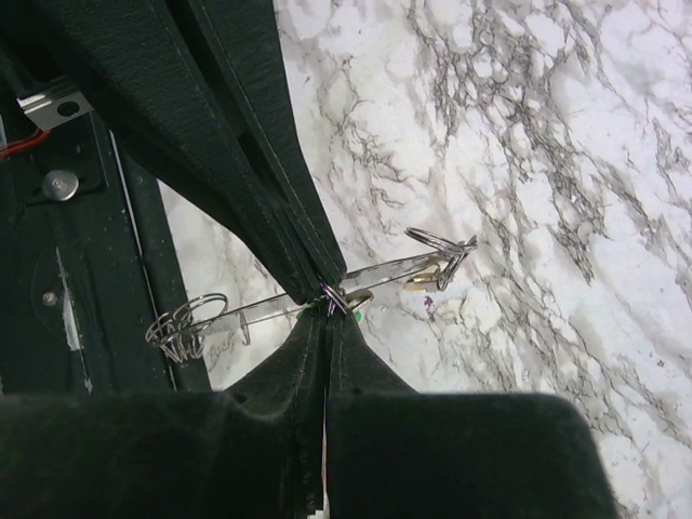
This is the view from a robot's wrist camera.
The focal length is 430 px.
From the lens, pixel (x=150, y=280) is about 37.6 centimeters away.
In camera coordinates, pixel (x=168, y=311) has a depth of 37.1 centimeters.
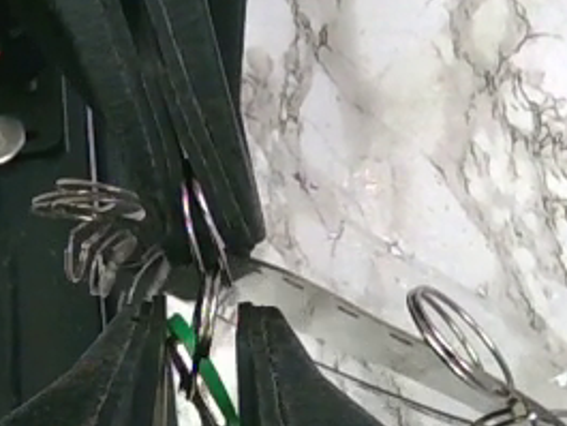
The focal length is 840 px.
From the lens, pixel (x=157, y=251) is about 14.0 centimeters away.
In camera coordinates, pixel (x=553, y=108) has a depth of 44.1 centimeters.
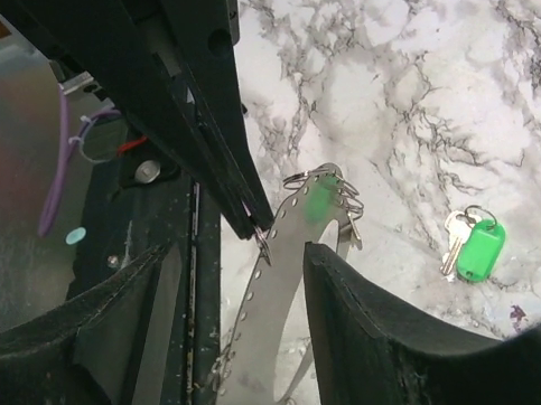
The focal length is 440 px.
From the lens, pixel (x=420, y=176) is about 36.5 centimeters away.
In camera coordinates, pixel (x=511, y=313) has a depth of 29.0 centimeters.
